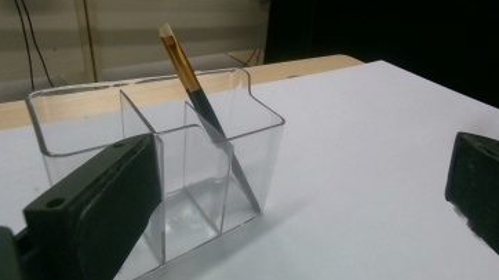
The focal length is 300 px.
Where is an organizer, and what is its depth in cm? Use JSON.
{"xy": [88, 115], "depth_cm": 16.3}
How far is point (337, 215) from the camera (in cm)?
25.1
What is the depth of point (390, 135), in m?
0.39
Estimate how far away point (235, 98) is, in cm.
22.7
